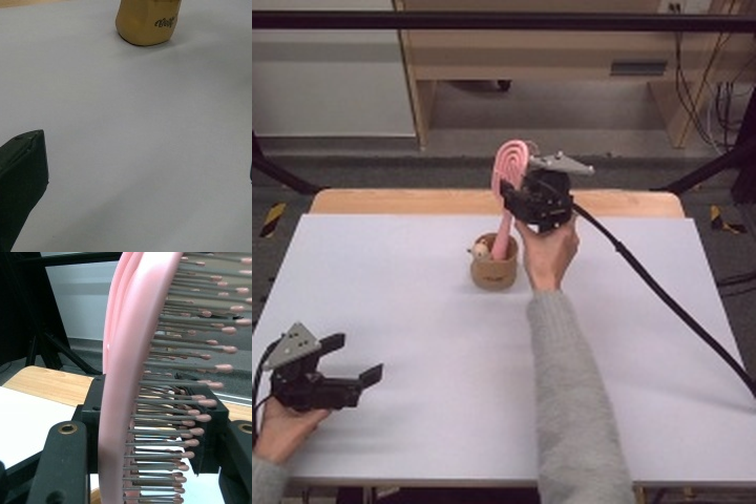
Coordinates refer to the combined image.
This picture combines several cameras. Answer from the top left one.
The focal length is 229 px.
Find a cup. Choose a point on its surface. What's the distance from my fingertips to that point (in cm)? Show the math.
Where the fingertips would meet: pixel (143, 141), depth ~ 11.4 cm
Cup: pixel (146, 24), depth ~ 28.7 cm
Forward = object depth - fingertip depth = 28.7 - 11.4 = 17.3 cm
Right of the fingertips ~ 1.9 cm
Down from the fingertips ~ -13.6 cm
Distance = sqrt(forward**2 + right**2 + down**2) = sqrt(17.3**2 + 1.9**2 + (-13.6)**2) = 22.1 cm
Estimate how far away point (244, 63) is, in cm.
31.9
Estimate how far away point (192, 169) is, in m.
0.18
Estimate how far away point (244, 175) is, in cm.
18.3
